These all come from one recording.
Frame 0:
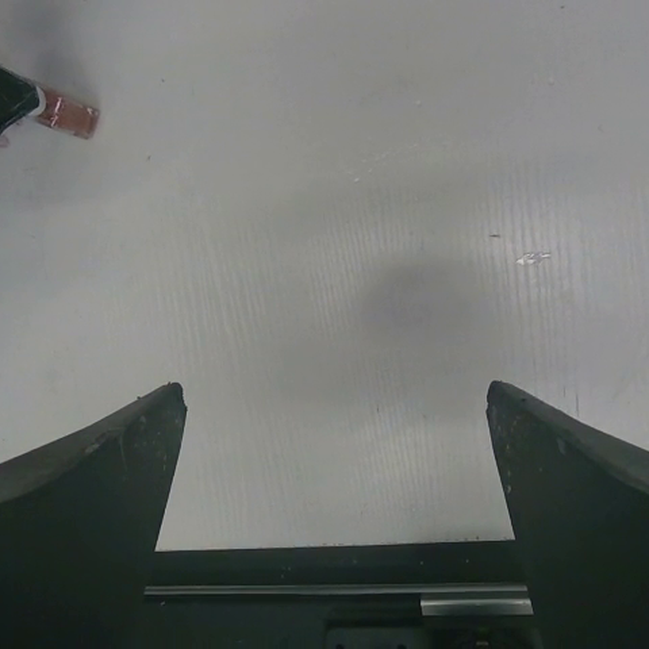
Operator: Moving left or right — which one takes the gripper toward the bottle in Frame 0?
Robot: Left.
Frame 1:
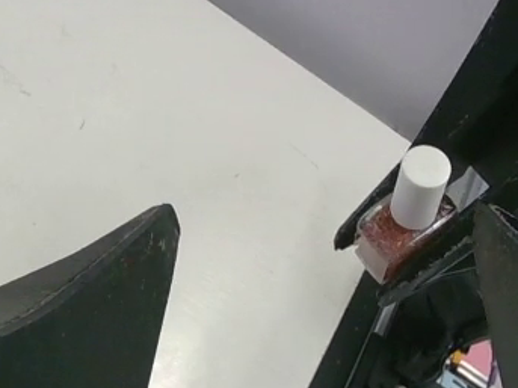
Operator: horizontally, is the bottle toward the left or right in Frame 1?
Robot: Right.
